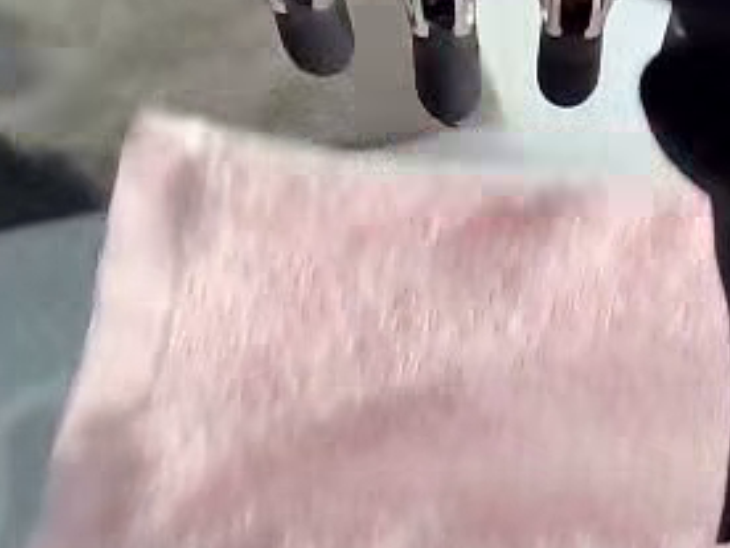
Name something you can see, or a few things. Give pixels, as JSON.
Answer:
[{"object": "cloth", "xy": [395, 443]}]

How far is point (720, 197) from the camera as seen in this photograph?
0.190 ft

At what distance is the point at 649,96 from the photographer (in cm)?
6.7

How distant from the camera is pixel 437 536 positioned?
0.180 metres

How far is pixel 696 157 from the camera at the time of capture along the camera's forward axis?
5.9cm
